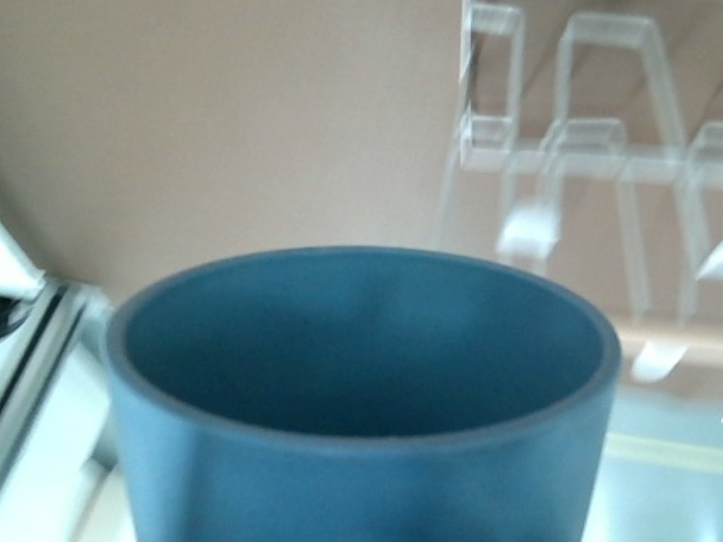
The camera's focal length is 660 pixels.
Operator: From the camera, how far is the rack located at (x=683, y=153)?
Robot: Depth: 38.6cm.
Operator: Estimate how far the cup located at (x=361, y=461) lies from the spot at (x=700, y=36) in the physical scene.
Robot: It comes to 33.7cm.
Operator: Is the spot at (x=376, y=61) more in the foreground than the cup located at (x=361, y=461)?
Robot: No
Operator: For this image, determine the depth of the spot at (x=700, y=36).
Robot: Its depth is about 32.5cm.
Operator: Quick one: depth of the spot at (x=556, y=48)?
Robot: It's 34.7cm away.
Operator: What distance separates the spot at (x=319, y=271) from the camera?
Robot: 13.4cm or so.
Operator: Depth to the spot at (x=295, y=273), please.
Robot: It's about 13.3cm away.
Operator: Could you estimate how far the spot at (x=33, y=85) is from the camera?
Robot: It's about 45.5cm away.
